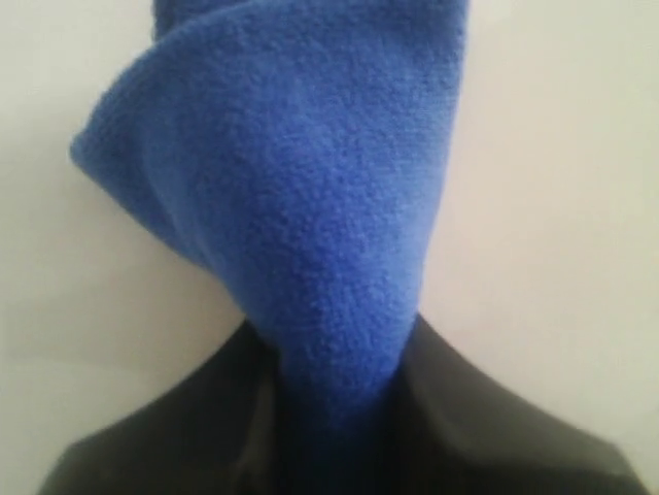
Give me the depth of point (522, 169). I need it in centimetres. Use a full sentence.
The z-distance from the camera to point (522, 169) is 18.1 centimetres.
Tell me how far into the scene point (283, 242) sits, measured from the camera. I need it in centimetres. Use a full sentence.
The distance between the lens and point (283, 242) is 8.6 centimetres.
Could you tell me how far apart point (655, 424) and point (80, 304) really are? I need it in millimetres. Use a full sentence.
A string stretched from point (655, 424) to point (80, 304) would measure 211 millimetres.
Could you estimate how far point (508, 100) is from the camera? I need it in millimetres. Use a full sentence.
Along the camera's viewing axis, point (508, 100) is 179 millimetres out.
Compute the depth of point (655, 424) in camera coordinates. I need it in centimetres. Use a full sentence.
The range from the camera to point (655, 424) is 19.6 centimetres.
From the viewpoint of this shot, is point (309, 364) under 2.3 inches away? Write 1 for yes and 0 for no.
0
